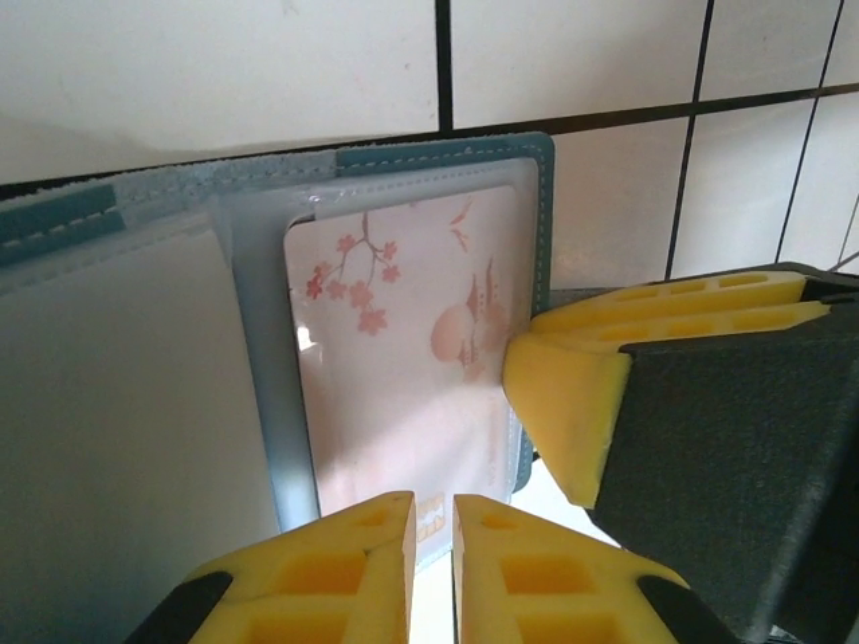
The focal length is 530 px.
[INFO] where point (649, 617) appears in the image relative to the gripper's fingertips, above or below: below
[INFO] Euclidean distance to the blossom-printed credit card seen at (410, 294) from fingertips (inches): 1.7
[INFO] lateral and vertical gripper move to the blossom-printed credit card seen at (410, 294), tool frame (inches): left: 0.2; up: 1.2
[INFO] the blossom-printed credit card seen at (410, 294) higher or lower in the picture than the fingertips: higher
